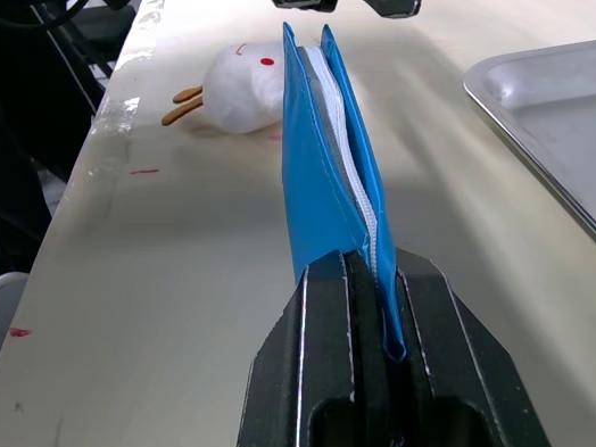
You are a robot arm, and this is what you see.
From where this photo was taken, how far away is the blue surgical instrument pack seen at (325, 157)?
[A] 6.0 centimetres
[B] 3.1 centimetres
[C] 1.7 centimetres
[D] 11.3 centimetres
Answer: [D] 11.3 centimetres
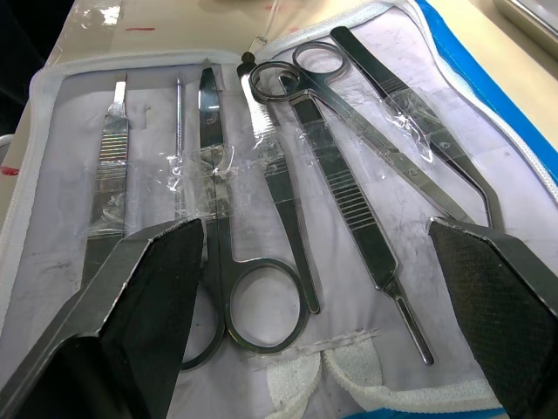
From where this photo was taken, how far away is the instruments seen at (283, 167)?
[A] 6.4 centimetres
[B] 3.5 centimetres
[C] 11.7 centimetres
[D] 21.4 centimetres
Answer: [C] 11.7 centimetres
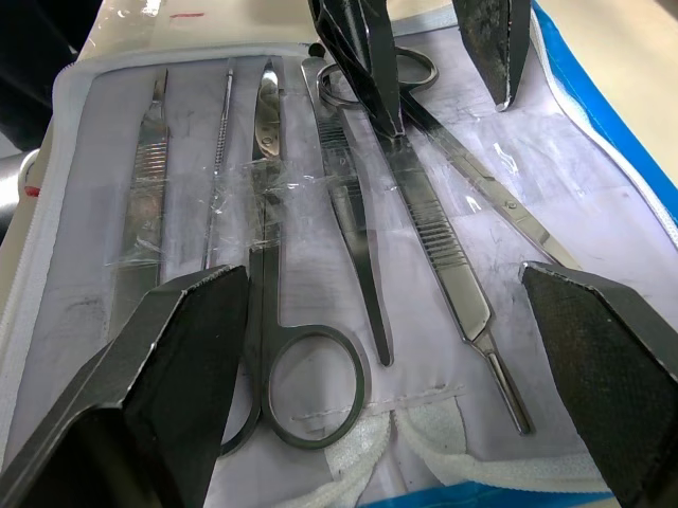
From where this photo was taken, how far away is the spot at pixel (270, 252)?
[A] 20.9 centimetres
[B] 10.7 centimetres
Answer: [B] 10.7 centimetres
